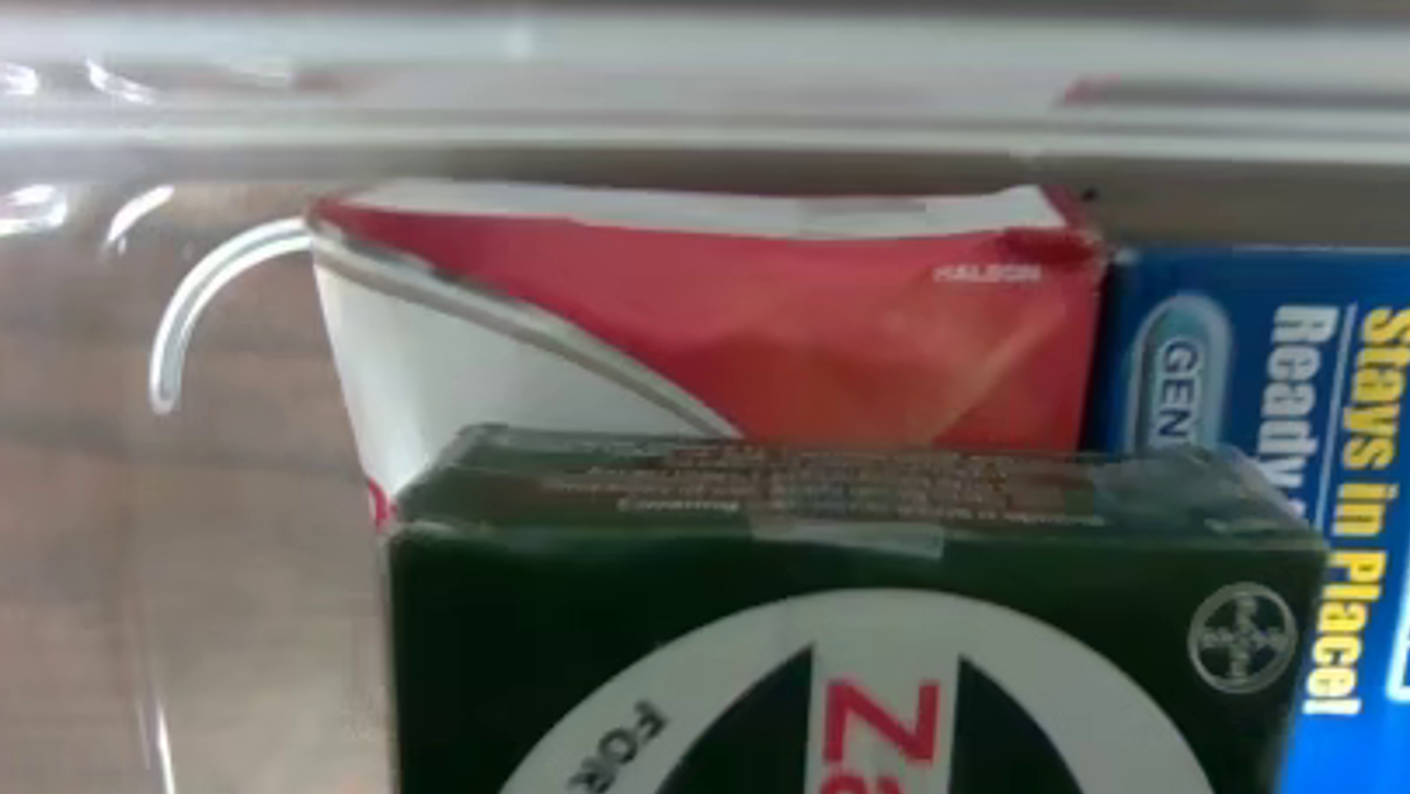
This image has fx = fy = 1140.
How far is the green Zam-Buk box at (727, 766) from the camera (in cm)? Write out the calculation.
True span ≈ 6.2 cm
Opposite edges: (402, 766), (1275, 766)
Apparent span = 1275 - 402 = 873 px
Distance = focal length × true span / apparent span = 1140 × 6.2 / 873 = 8.1 cm
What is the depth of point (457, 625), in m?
0.075
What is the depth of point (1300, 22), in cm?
12.9
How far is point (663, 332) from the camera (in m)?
0.097
